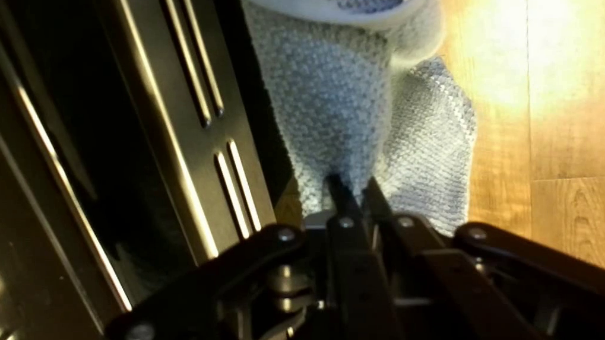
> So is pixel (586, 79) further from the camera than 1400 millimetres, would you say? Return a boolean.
False
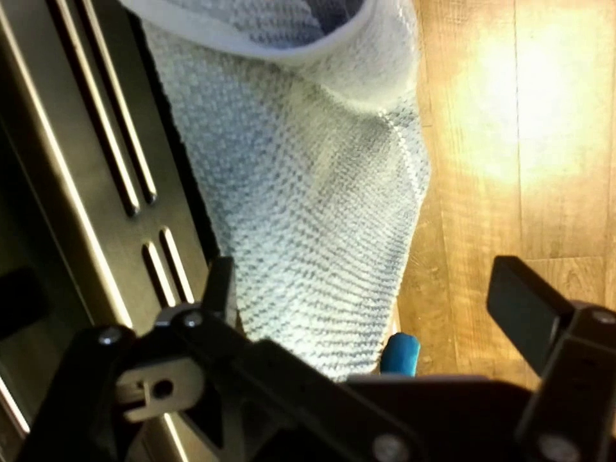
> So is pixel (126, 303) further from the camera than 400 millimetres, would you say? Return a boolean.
False
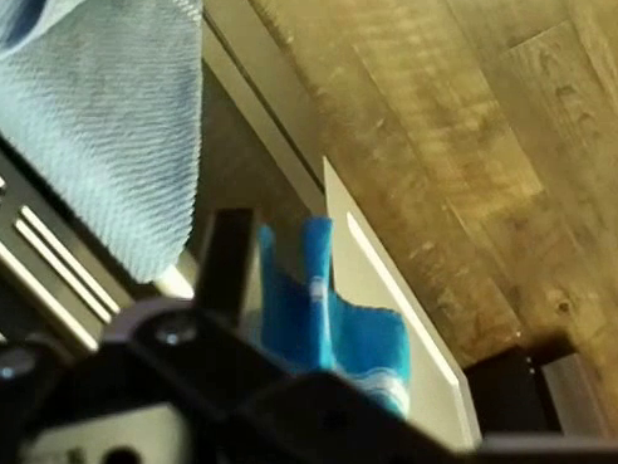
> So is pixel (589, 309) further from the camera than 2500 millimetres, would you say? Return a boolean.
False
